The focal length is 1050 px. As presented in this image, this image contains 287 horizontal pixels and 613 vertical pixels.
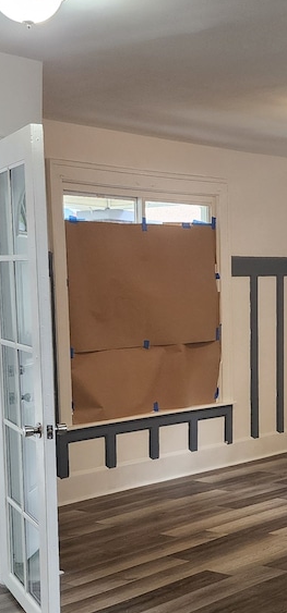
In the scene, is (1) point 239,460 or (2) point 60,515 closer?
(2) point 60,515

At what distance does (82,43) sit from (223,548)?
107 inches

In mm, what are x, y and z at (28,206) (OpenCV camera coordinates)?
(-428, -369, 4094)

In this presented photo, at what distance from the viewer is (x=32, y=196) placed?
4.08 metres

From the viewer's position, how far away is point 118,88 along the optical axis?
220 inches

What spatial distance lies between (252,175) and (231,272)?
81cm

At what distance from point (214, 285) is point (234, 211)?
2.13 feet

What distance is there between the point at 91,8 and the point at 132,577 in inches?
104

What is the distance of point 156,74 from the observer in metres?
5.21

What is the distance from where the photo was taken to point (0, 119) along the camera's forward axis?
4.95 metres

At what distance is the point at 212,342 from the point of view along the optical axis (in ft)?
26.0

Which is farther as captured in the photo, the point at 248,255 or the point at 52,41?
the point at 248,255

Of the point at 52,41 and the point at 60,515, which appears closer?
the point at 52,41

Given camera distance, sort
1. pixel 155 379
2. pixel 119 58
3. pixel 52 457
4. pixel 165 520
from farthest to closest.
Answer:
pixel 155 379 > pixel 165 520 > pixel 119 58 > pixel 52 457

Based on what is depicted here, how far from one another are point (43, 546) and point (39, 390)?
0.61 m

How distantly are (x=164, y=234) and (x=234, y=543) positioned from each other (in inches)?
101

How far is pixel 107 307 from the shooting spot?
7091mm

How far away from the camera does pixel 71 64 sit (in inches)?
197

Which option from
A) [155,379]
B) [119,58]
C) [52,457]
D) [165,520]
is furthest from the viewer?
[155,379]

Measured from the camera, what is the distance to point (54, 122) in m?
6.78

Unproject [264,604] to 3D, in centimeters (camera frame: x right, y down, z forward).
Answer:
(54, 134, 459)

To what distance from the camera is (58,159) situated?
6.77 m

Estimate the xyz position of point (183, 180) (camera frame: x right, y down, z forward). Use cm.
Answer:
(29, -89, 770)
